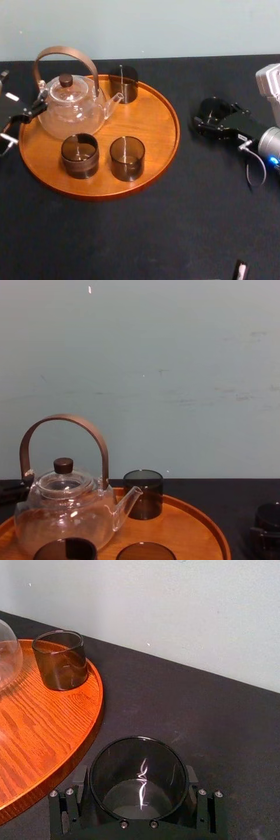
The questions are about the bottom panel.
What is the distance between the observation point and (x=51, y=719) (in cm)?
27.1

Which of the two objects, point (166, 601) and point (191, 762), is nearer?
point (191, 762)

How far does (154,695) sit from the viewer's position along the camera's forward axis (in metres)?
0.318

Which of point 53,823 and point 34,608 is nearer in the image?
point 53,823

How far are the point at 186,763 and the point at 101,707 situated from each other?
118 millimetres

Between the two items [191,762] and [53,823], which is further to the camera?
[191,762]

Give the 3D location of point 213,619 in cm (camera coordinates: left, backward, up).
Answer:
(-10.3, -33.3, 11.5)

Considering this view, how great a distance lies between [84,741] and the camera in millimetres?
234

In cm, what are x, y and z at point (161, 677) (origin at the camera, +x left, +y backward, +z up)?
(-3.3, -35.6, 3.5)

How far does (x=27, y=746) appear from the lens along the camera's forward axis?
236mm

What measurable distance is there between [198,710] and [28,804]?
0.214 m

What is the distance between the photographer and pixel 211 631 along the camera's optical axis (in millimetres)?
343

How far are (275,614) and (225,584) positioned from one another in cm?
7.2

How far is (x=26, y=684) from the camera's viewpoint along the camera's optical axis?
325 millimetres

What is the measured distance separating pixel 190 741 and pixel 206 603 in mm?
197

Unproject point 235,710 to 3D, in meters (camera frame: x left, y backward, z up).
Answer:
(-0.121, -0.298, -0.014)

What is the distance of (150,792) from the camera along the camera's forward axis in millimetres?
190

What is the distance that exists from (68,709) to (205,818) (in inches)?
8.01

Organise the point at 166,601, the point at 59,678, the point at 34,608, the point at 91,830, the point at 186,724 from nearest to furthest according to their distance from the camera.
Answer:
the point at 91,830 < the point at 186,724 < the point at 59,678 < the point at 166,601 < the point at 34,608

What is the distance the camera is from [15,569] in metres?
0.478

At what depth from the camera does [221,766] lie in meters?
0.232

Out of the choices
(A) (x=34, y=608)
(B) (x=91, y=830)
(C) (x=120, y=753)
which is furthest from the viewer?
(A) (x=34, y=608)

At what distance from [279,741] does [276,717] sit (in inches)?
1.59
